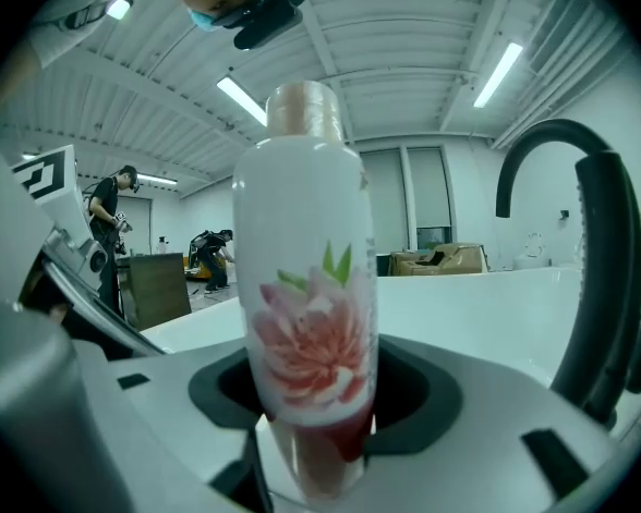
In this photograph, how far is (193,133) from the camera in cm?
217.7

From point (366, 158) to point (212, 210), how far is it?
436.5 centimetres

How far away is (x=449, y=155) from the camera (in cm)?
245.8

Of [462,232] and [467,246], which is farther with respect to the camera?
[462,232]

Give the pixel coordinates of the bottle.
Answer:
[304,280]

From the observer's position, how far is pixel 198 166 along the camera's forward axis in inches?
131.95

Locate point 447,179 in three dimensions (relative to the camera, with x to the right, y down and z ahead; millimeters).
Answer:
(2541, -1545, 2613)

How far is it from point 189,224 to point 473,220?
25.000ft

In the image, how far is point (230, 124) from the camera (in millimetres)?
1905

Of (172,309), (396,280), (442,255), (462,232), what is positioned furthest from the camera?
(462,232)

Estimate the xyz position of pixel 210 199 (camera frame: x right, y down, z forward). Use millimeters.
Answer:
(-3250, -1667, 4214)

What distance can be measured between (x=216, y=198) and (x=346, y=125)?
12.835 ft

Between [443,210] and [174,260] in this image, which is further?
[443,210]

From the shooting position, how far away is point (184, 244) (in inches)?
185.16

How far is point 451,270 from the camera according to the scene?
1397 millimetres

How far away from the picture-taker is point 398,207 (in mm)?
3020

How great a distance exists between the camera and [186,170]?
3.260 metres

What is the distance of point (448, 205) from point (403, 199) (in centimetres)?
94.4
